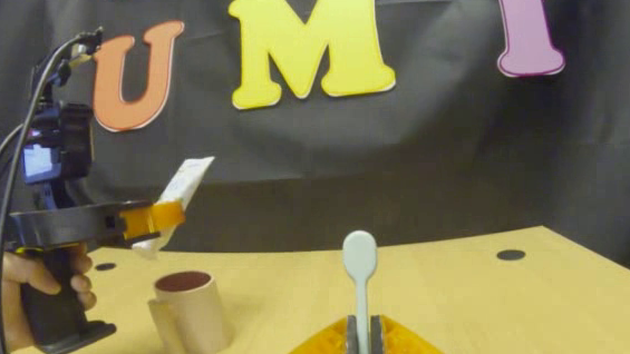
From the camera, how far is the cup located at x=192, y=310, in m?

0.355

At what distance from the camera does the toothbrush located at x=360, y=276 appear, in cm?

15.7

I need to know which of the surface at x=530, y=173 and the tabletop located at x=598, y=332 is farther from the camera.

surface at x=530, y=173

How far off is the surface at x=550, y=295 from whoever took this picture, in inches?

14.6

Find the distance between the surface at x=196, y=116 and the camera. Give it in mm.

792

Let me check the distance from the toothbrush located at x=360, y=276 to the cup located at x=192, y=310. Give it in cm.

27.8

